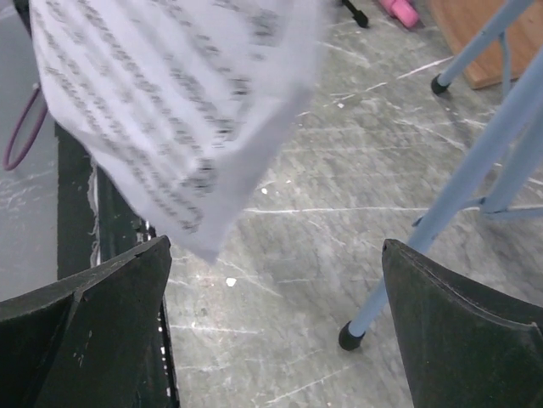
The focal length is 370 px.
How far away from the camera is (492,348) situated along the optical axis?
0.220 feet

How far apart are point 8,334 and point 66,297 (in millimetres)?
20

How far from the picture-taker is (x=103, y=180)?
0.480 m

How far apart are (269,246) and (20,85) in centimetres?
52.9

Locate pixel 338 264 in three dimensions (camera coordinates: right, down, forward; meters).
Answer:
(0.066, 0.059, 0.359)

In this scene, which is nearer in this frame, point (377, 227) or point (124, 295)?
point (124, 295)

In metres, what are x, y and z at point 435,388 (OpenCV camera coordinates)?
(0.043, 0.048, 0.093)

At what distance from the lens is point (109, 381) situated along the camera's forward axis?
103 mm

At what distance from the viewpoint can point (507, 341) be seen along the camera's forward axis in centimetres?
6.2

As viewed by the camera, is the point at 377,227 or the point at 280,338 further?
the point at 377,227

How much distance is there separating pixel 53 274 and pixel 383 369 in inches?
14.70

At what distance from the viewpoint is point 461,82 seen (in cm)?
41.8

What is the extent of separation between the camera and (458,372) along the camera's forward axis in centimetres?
8.1

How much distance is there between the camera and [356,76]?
0.460 m

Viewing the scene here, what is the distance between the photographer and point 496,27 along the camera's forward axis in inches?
10.18

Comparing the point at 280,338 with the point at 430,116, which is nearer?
the point at 280,338

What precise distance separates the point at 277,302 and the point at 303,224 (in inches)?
3.30

